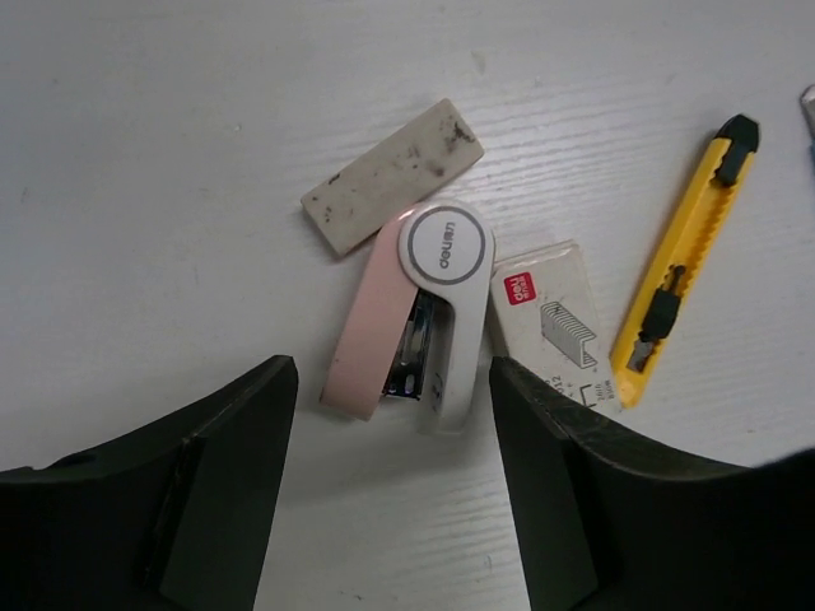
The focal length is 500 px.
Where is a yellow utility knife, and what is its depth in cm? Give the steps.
Pixel: (715, 187)
Opposite edges: (659, 249), (700, 268)
Span in pixels = sqrt((700 - 659)^2 + (268 - 249)^2) = 45 px
Actual span: about 1.5 cm
Distance = focal length * actual span / span in pixels = 500 * 1.5 / 45 = 16.7 cm
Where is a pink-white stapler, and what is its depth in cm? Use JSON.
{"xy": [434, 248], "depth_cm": 13.6}
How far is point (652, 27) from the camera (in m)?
0.166
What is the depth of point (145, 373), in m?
0.152
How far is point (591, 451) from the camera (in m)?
0.077
